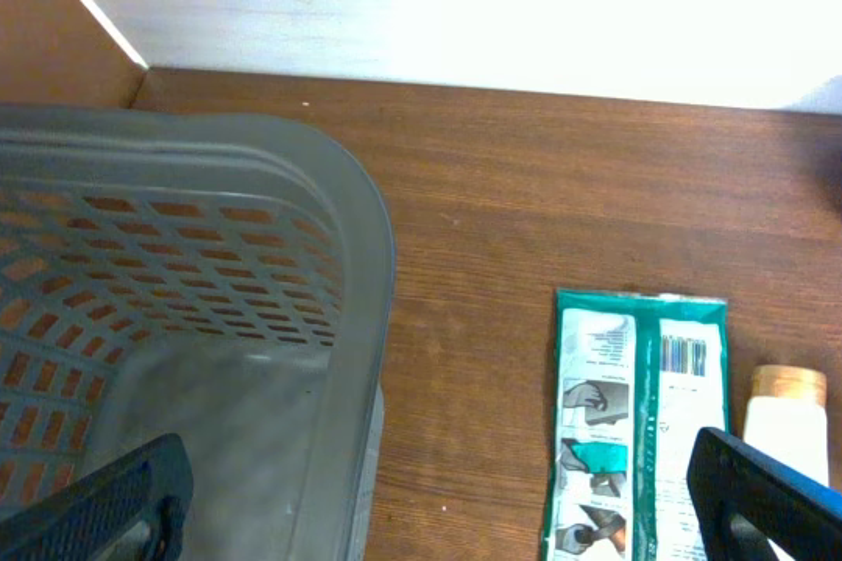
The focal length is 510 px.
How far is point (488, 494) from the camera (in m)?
0.406
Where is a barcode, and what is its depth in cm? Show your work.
Position in the image: (682, 351)
Edges: (661, 352), (706, 359)
Size in pixels = √((706 − 661)² + (359 − 352)²) = 46 px
Real size ≈ 3.6 cm
Distance = focal length × real size ÷ size in pixels = 510 × 3.6 ÷ 46 = 39.9 cm
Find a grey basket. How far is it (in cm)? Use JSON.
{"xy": [169, 242], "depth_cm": 27.3}
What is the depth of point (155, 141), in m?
0.201
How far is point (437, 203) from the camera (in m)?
0.511
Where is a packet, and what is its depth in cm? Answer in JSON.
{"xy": [640, 343], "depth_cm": 42.4}
